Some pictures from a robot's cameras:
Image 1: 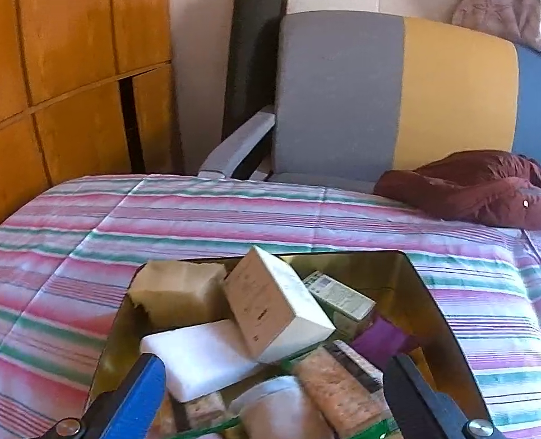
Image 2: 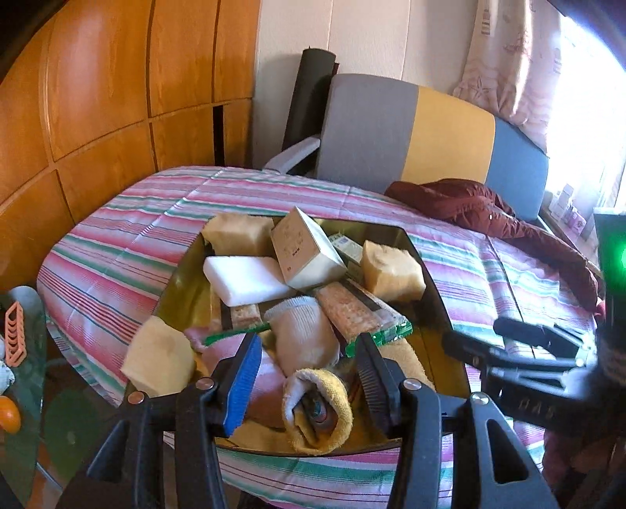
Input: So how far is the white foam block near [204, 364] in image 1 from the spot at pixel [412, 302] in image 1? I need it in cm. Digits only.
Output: 20.1
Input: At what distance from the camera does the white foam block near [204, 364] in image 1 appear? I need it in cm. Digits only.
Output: 22.3
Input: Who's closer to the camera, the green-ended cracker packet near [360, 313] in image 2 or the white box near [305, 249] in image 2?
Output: green-ended cracker packet
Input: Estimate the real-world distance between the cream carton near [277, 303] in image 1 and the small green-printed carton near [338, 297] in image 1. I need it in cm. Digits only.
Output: 7.8
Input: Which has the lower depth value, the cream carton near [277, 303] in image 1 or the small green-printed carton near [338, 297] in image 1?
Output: cream carton
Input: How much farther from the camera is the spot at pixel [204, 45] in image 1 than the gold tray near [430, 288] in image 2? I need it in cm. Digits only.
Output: 101.3
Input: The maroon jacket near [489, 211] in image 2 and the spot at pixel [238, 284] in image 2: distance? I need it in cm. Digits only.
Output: 51.9
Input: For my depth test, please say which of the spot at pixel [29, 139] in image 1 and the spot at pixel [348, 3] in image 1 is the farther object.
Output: spot at pixel [348, 3] in image 1
